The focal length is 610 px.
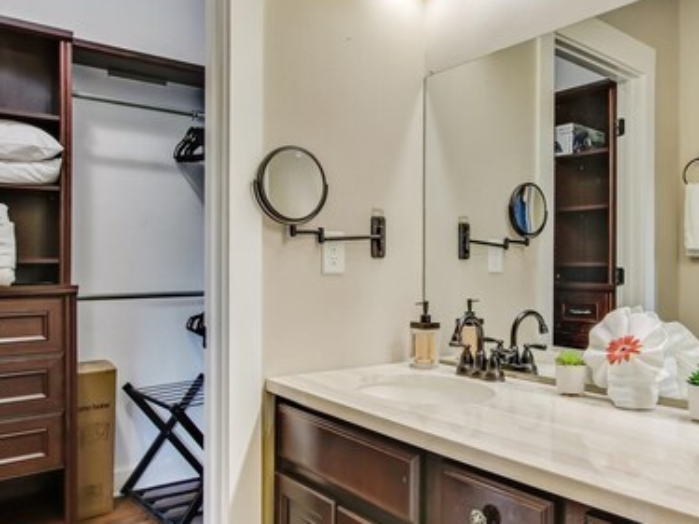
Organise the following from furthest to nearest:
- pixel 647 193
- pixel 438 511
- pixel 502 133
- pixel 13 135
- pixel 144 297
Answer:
pixel 144 297
pixel 13 135
pixel 502 133
pixel 647 193
pixel 438 511

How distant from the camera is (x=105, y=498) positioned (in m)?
2.81

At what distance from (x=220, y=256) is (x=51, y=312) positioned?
1.08 m

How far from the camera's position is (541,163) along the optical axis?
1.76 m

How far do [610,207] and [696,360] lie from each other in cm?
45

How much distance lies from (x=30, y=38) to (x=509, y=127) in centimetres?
201

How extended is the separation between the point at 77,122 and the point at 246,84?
1529mm

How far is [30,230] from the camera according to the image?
8.89 ft

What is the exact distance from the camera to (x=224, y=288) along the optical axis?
168 cm

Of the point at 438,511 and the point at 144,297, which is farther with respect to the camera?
the point at 144,297

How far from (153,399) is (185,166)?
3.78 feet

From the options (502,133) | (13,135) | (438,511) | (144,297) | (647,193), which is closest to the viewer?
(438,511)

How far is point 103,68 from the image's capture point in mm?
2870

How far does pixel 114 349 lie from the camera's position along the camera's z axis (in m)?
2.99

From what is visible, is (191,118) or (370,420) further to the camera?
(191,118)

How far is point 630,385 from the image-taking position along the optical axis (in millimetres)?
1311

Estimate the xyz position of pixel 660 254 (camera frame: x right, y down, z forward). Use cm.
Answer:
(76, -2, 142)

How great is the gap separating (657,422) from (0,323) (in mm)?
2216

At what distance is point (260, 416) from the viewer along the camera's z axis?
1.74 metres

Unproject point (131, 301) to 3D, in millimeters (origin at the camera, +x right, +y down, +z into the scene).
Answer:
(-1024, 185, 3027)

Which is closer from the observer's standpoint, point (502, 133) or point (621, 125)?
point (621, 125)

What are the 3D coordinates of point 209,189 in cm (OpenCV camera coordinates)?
(-37, -20, 171)

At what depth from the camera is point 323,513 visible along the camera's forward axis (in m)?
1.50
